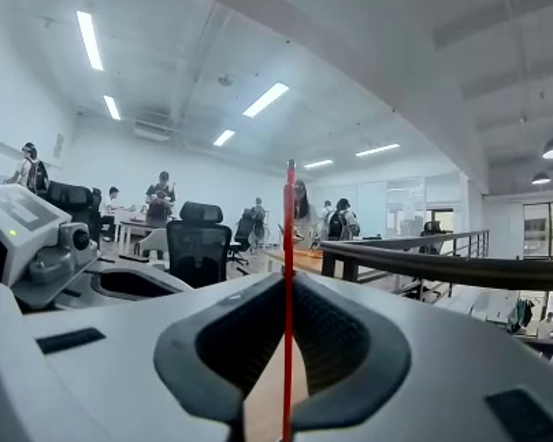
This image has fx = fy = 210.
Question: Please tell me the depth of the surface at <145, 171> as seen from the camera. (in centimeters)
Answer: 510.4cm

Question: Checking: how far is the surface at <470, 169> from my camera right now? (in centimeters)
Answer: 278.1cm

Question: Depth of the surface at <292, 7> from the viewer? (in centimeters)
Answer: 71.6cm

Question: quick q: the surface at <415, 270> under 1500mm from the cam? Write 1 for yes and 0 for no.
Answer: 1

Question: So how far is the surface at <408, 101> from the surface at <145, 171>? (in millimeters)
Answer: 6046mm

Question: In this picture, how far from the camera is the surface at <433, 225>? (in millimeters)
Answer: 2685mm

